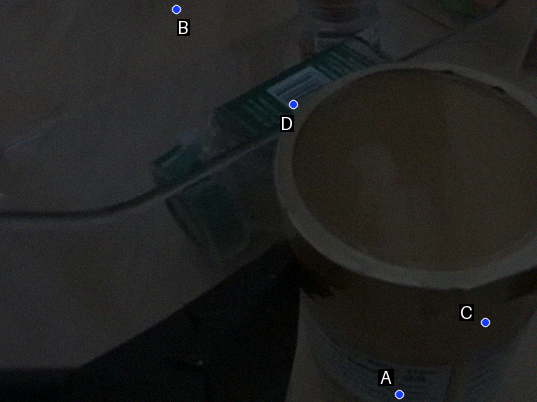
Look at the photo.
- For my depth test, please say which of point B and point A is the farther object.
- point B
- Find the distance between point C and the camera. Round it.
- 9 cm
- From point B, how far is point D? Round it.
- 18 cm
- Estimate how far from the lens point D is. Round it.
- 21 cm
